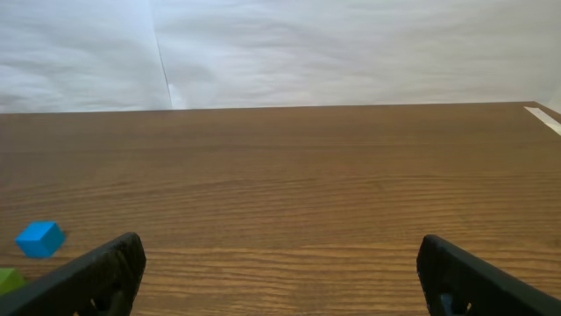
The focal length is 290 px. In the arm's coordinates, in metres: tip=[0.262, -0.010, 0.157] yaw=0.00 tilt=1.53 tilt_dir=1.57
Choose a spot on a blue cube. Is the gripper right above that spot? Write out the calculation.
Blue cube: at (39, 240)
Where the gripper would land: below the picture
Gap right in the picture: about -0.254 m
Gap up in the picture: about 0.137 m
Picture right, in the arm's axes = (cos(yaw), sin(yaw)) = (cos(0.00), sin(0.00)) = (1.000, 0.000)
Picture up, in the arm's axes = (-sin(yaw), cos(yaw)) = (0.000, 1.000)
Move = gap right * picture right + gap up * picture up = -0.254 * (1.000, 0.000) + 0.137 * (0.000, 1.000) = (-0.254, 0.137) m
Goal = tip + move = (0.262, -0.010) + (-0.254, 0.137) = (0.008, 0.127) m
Length of the move = sqrt((-0.254)^2 + 0.137^2) = 0.289 m
Lined up (within 0.02 m)? 0.289 >= 0.02, so no
